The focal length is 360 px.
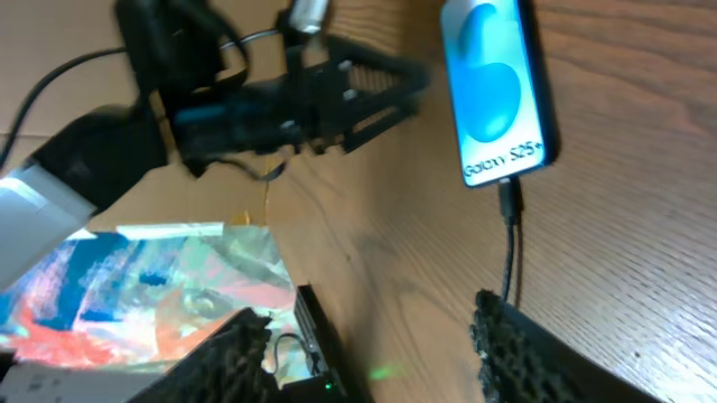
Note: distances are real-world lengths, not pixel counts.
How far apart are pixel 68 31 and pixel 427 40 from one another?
2.301ft

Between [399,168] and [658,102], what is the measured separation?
0.737 ft

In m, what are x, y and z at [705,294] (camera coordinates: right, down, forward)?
(0.152, 0.041, 0.157)

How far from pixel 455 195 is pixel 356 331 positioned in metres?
0.254

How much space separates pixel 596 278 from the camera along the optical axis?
19.7 centimetres

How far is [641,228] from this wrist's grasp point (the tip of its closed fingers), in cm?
16.6

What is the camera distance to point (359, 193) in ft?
1.493

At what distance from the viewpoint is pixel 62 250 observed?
0.801 m

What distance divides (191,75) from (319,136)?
0.337 feet

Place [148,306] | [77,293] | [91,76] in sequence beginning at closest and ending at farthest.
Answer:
[91,76] < [77,293] < [148,306]

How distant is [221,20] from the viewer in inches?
10.58

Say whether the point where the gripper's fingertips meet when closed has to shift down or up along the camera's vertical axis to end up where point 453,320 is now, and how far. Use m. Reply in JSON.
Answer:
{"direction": "down", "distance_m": 0.066}

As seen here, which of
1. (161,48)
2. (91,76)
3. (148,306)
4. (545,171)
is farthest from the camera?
(148,306)

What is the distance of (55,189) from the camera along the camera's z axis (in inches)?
9.41

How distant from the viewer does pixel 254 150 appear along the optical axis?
291mm

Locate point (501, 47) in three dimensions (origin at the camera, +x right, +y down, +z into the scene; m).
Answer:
(0.098, -0.102, 0.242)

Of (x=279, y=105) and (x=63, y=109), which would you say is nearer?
(x=279, y=105)

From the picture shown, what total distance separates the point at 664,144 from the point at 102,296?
1078 millimetres

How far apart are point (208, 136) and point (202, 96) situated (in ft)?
0.105

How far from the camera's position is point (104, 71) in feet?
2.313

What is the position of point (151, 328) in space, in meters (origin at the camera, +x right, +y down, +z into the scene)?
(-0.550, 0.349, 0.976)

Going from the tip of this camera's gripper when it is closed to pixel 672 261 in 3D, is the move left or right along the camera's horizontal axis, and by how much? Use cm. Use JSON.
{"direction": "right", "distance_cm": 14.8}

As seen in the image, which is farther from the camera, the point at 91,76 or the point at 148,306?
the point at 148,306

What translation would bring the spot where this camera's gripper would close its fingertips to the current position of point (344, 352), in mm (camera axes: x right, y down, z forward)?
(-14, 176, 407)

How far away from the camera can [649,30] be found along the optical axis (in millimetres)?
174

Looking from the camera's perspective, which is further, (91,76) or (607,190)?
(91,76)

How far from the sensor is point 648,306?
0.577 ft
